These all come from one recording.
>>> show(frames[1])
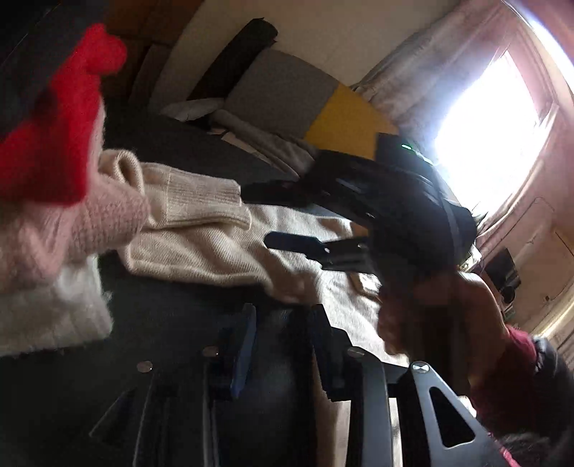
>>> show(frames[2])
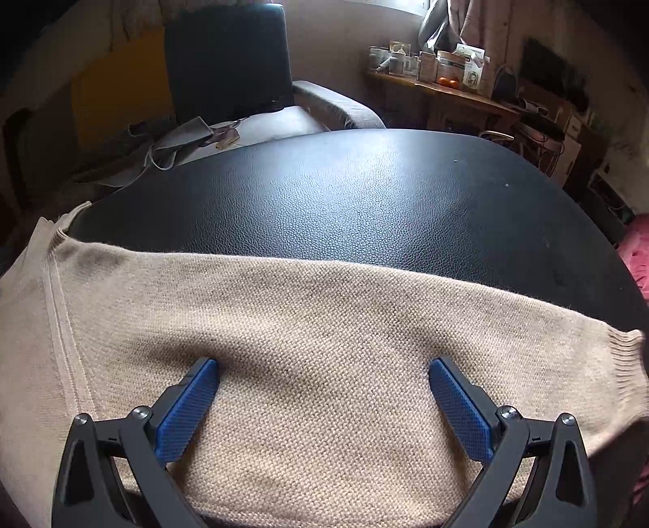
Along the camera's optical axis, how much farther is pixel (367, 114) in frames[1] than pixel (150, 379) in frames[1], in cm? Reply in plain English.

Pixel (367, 114) in frames[1] is farther by 78.3 cm.

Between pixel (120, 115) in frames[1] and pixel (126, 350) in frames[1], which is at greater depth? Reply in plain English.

Looks like pixel (120, 115) in frames[1].

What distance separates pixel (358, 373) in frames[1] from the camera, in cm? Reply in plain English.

That's 6.5 cm.

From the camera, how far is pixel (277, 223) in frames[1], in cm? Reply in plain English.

It's about 26.0 cm away.

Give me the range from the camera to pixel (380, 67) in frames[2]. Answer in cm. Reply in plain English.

I'd estimate 66.6 cm.

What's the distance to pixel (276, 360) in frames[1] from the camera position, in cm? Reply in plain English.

Roughly 15.3 cm.

